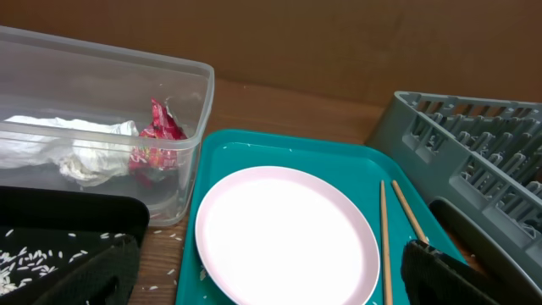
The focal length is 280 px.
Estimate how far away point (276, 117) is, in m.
0.510
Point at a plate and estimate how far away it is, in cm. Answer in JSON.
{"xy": [286, 241], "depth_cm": 28.4}
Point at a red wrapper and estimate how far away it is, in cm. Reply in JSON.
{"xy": [153, 160], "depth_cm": 22.7}
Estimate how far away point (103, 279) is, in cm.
7.5
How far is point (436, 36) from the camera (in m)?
0.576
